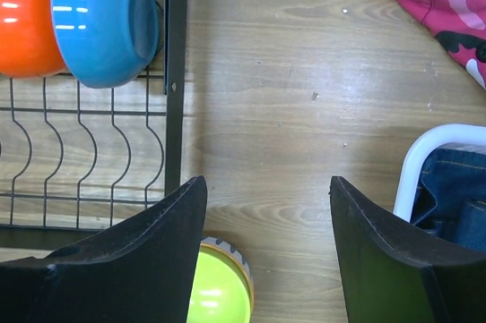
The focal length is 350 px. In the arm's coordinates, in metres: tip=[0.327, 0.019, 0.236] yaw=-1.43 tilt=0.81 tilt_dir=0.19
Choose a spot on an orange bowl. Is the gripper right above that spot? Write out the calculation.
Orange bowl: pixel (24, 46)
Where the gripper would land: (286, 145)
Offset right in the picture ≈ -0.200 m
Offset up in the picture ≈ 0.086 m
Picture right, in the arm's axes = (cos(yaw), sin(yaw)) = (cos(-1.43), sin(-1.43)) = (0.140, -0.990)
Picture up, in the arm's axes = (-sin(yaw), cos(yaw)) = (0.990, 0.140)
Move = offset right × picture right + offset up × picture up = -0.200 × (0.140, -0.990) + 0.086 × (0.990, 0.140) = (0.057, 0.210) m
Target = tip + move = (0.327, 0.019) + (0.057, 0.210) = (0.384, 0.229) m
Length of the move = √(0.057² + 0.210²) = 0.218 m
Lined up (within 0.02 m)? 0.218 ≥ 0.02, so no
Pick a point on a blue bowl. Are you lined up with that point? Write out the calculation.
Blue bowl: pixel (104, 9)
Where the gripper would land: (286, 145)
Offset right in the picture ≈ -0.128 m
Offset up in the picture ≈ 0.109 m
Picture right, in the arm's axes = (cos(yaw), sin(yaw)) = (cos(-1.43), sin(-1.43)) = (0.140, -0.990)
Picture up, in the arm's axes = (-sin(yaw), cos(yaw)) = (0.990, 0.140)
Move = offset right × picture right + offset up × picture up = -0.128 × (0.140, -0.990) + 0.109 × (0.990, 0.140) = (0.090, 0.142) m
Target = tip + move = (0.327, 0.019) + (0.090, 0.142) = (0.417, 0.161) m
Length of the move = √(0.090² + 0.142²) = 0.168 m
Lined up (within 0.02 m)? 0.168 ≥ 0.02, so no
